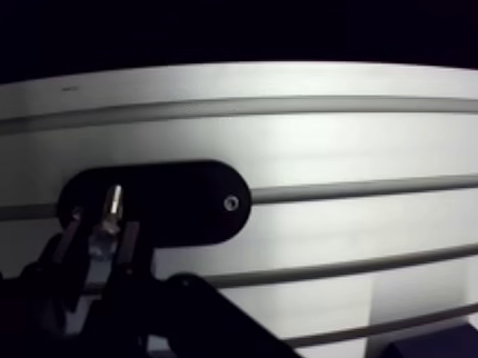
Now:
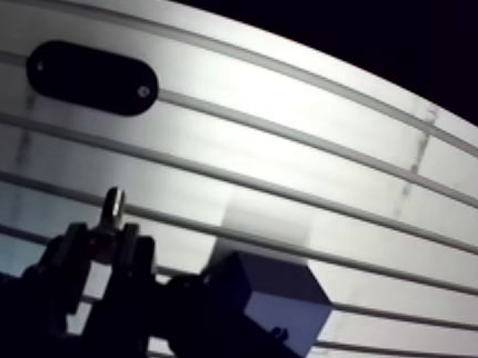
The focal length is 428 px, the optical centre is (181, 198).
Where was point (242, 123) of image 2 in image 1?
[363, 194]
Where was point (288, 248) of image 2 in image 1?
[446, 314]
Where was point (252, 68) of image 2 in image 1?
[355, 119]
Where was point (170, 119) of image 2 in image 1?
[274, 223]
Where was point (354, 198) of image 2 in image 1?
out of view
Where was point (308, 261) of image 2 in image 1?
[469, 318]
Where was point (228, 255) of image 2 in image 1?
[382, 350]
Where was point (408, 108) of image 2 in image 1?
out of view
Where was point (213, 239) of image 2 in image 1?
[363, 341]
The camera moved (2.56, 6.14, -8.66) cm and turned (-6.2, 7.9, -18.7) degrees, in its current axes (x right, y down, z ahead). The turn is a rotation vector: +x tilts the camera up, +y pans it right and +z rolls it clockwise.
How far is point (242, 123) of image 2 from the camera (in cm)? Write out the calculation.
Same point in image 1: (363, 194)
Lens distortion: too large to triangulate
Depth ≈ 34.1 cm
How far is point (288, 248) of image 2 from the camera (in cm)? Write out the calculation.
Same point in image 1: (446, 314)
Lens distortion: too large to triangulate
Depth ≈ 38.9 cm
